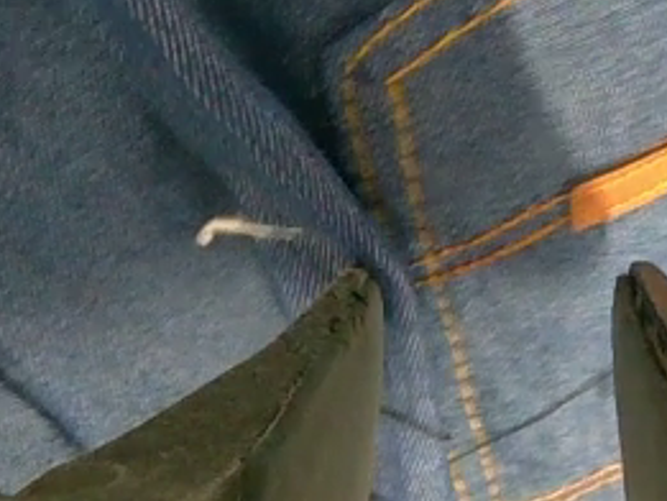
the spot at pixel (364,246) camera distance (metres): 0.153
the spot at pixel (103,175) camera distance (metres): 0.144
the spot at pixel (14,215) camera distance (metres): 0.146
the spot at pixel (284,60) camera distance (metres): 0.137
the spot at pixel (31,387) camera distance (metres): 0.166
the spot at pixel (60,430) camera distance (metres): 0.173
